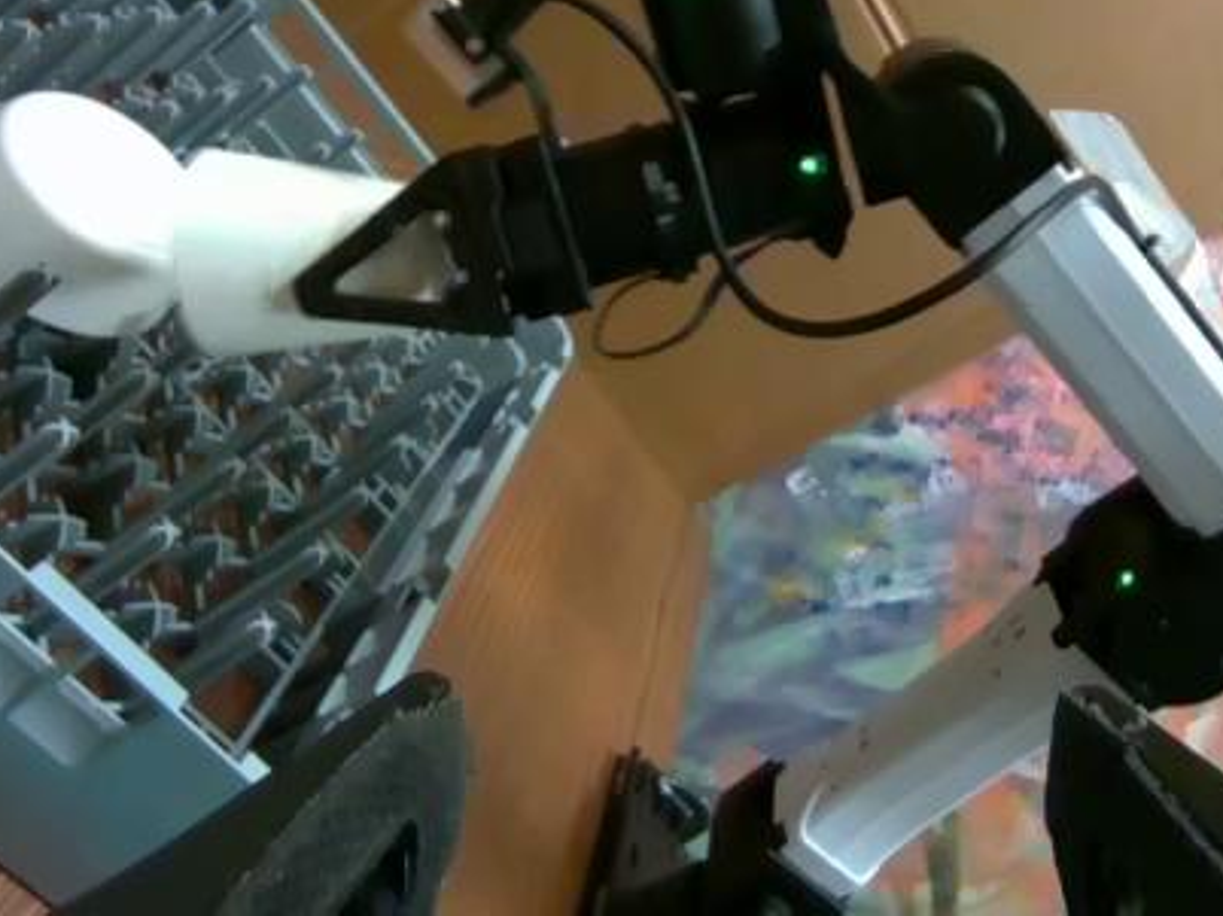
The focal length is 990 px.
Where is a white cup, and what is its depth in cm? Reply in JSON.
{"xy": [59, 205], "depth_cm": 41.9}
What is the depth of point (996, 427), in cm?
108.1
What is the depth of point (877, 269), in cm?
97.9
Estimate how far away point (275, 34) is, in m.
0.71
